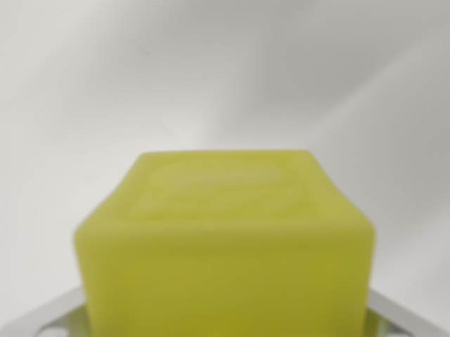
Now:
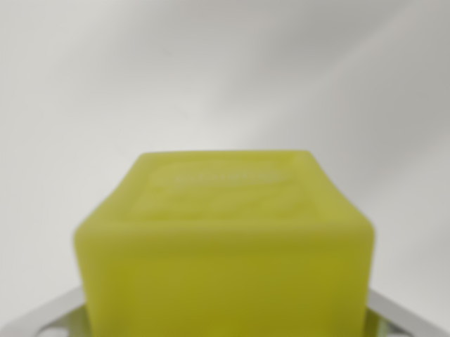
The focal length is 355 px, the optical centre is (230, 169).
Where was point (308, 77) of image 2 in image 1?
[330, 84]
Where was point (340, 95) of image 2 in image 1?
[372, 106]
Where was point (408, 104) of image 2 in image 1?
out of view
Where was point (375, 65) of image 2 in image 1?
[419, 68]
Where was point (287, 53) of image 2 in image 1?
[303, 52]
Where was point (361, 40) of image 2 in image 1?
[402, 35]
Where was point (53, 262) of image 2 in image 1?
[9, 314]
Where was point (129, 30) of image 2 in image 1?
[93, 22]
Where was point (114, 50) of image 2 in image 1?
[74, 49]
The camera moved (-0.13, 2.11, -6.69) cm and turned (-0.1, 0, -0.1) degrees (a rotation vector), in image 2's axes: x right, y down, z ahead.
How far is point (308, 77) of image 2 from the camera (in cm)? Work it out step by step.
Same point in image 1: (330, 84)
Lens distortion: small
Without the rotation = (330, 84) rotated by (0.1, 0, 0.1) degrees = (330, 84)
Disparity in x = 330 - 308 = 22 px
Pixels from centre = 330 - 230 = 100 px
Depth = (focal length * move right - pixels from centre * move ahead) / disparity = (355 * (-0.13) - 100 * (-6.69)) / 22 = (-46.15 - (-669)) / 22 = 622.85 / 22 = 28.3 cm
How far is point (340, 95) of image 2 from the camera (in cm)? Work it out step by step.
Same point in image 1: (372, 106)
Lens distortion: small
Without the rotation = (372, 106) rotated by (0.1, 0, 0.1) degrees = (372, 106)
Disparity in x = 372 - 340 = 32 px
Pixels from centre = 372 - 230 = 142 px
Depth = (focal length * move right - pixels from centre * move ahead) / disparity = (355 * (-0.13) - 142 * (-6.69)) / 32 = (-46.15 - (-949.98)) / 32 = 903.83 / 32 = 28.2 cm
